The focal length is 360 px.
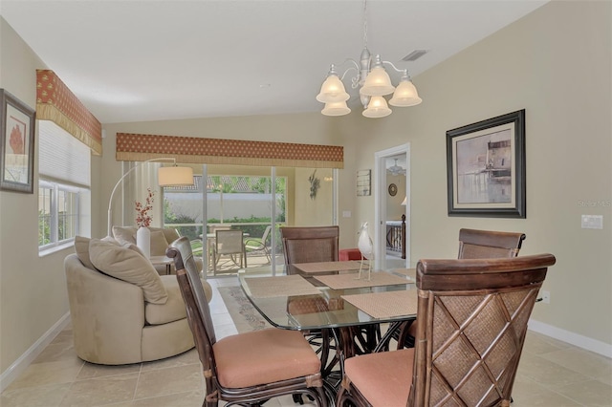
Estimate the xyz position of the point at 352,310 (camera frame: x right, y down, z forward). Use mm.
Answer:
(205, 475, 1578)

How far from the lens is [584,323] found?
2.89 m

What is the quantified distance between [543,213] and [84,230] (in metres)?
5.25

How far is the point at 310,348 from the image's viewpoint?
5.56 feet

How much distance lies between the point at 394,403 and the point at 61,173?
394 cm

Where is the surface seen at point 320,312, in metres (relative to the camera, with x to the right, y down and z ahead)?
(0.06, 0.48, 1.56)

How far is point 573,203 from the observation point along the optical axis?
117 inches

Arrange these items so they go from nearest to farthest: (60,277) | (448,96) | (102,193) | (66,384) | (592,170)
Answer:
(66,384), (592,170), (60,277), (448,96), (102,193)

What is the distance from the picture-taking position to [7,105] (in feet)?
7.87

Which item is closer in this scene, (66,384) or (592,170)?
(66,384)

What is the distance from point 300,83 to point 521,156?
2649mm

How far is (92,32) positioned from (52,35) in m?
0.30

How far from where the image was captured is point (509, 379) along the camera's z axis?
118cm

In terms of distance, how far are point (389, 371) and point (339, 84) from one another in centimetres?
164

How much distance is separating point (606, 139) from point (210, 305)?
420 centimetres

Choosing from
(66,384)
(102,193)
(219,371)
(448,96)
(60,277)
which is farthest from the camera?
(102,193)

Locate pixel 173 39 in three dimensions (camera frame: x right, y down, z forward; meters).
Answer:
(-1.06, -1.32, 2.88)

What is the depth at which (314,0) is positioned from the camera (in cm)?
261

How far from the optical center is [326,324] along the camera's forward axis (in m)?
1.42

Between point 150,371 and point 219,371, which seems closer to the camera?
point 219,371

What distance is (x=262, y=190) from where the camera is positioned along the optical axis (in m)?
6.26

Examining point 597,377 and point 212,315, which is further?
point 212,315

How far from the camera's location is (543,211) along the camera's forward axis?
10.5 feet
